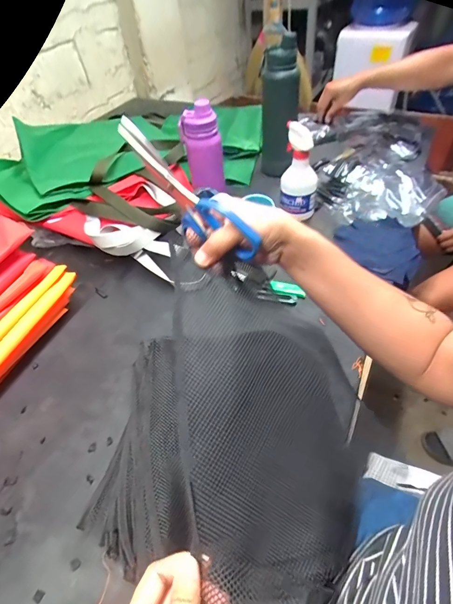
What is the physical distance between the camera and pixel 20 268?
52.5 centimetres

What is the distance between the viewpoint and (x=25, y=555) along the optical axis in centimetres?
36.6

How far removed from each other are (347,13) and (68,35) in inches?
57.46

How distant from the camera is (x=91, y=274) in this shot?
2.236 feet

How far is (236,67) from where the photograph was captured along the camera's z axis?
7.007ft

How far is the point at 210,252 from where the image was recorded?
324mm

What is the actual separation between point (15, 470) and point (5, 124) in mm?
1091

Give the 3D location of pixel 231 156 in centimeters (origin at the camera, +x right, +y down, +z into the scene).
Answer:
(1.4, -42.0, 95.8)

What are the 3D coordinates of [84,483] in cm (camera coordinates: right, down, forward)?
(-17.9, 22.9, 41.6)

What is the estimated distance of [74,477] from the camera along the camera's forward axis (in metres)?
0.423

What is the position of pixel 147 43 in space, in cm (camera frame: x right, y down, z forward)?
(-36.9, -120.8, 154.8)

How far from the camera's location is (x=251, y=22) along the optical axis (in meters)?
1.814

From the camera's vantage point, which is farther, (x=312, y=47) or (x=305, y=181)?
(x=312, y=47)

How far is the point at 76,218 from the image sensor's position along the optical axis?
691 millimetres

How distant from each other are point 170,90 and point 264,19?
0.690m

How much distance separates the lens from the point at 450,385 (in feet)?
1.081

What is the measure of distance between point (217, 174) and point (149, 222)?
203 millimetres

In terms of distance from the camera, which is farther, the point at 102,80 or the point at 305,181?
the point at 102,80

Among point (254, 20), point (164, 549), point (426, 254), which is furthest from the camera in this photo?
point (254, 20)

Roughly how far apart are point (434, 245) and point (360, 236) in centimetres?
48.5

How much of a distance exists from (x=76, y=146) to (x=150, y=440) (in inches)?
33.06

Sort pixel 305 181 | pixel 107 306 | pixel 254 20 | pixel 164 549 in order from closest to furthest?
pixel 164 549 → pixel 107 306 → pixel 305 181 → pixel 254 20

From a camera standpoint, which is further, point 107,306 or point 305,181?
point 305,181
